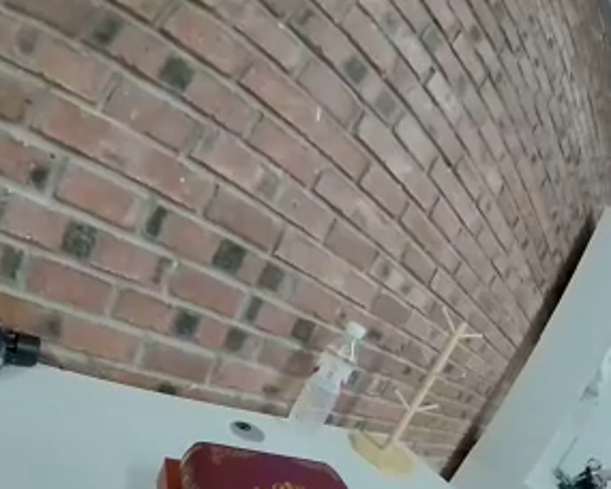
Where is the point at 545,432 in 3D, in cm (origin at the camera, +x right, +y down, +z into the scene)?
(83.9, 60.4, 79.6)

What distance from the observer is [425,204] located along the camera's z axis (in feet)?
2.185

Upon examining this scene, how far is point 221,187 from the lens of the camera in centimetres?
47.8

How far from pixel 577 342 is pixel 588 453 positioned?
97.3 cm

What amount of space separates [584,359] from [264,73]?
124.6 centimetres

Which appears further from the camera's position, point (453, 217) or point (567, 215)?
point (567, 215)

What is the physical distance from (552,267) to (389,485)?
1075mm

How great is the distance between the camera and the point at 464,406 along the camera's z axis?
954mm

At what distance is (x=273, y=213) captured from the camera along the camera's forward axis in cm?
52.0

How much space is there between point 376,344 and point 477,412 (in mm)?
747

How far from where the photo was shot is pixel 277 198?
1.705 feet

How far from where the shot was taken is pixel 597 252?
1.011 meters

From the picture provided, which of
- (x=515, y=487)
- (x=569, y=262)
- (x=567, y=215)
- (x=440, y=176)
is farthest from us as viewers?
(x=569, y=262)

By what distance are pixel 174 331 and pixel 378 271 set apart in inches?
15.21

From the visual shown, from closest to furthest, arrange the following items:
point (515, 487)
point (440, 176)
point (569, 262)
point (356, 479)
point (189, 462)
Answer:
point (189, 462), point (356, 479), point (440, 176), point (515, 487), point (569, 262)

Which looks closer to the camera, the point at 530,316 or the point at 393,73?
the point at 393,73

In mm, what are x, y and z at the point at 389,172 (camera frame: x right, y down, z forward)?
(148, -136, 608)

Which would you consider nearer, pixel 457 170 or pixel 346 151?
pixel 346 151

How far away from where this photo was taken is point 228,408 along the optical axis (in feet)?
1.637

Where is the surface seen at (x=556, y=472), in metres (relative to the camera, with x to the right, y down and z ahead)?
(1.290, 1.090, 1.052)

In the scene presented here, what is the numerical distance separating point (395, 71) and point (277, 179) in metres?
0.290

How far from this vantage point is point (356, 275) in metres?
0.616

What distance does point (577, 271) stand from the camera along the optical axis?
1032 mm
